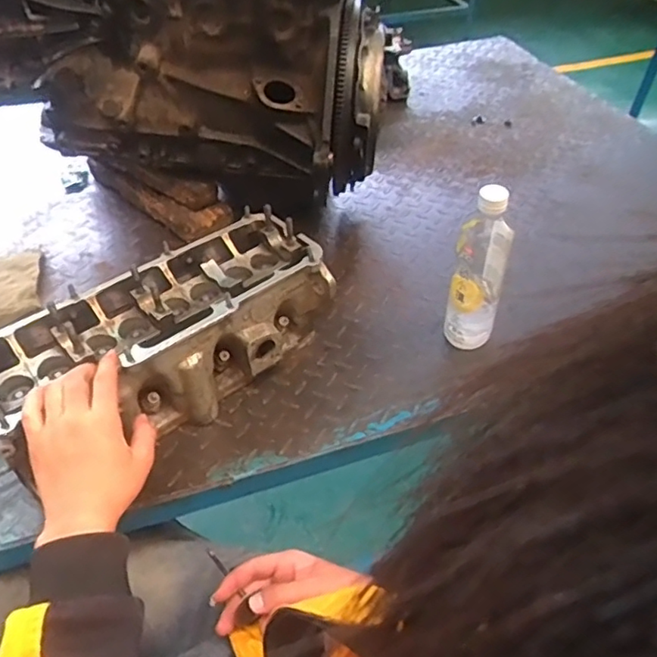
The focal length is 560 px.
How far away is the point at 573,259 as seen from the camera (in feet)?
2.97

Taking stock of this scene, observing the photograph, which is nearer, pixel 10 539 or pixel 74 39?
pixel 10 539

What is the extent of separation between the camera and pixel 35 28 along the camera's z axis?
2.325 ft

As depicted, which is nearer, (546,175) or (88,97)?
(88,97)

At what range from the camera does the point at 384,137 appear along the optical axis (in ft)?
3.76

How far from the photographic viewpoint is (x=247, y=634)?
53.1 centimetres

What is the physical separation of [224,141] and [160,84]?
0.371 ft

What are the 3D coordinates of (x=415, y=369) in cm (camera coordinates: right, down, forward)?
(11.1, 5.2, 71.0)

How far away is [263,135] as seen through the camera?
2.662 ft

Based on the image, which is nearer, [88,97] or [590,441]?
[590,441]

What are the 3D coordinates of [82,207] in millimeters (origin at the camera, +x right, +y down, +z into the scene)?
(-433, -214, 987)

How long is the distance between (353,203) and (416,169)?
18.2 centimetres

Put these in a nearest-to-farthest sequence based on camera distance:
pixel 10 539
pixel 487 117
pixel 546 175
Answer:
pixel 10 539 → pixel 546 175 → pixel 487 117

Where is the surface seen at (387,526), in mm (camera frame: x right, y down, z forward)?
(143, 483, 1371)

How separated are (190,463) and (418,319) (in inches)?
14.31

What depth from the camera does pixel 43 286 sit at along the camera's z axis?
81.9 centimetres

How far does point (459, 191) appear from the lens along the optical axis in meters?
1.04

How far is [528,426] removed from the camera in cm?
70.5

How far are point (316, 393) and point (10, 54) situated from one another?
1.941 ft

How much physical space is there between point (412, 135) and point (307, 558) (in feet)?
3.07

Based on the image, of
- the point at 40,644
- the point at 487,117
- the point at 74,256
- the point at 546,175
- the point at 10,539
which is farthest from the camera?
the point at 487,117

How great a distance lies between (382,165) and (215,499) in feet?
2.44

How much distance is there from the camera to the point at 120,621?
404mm
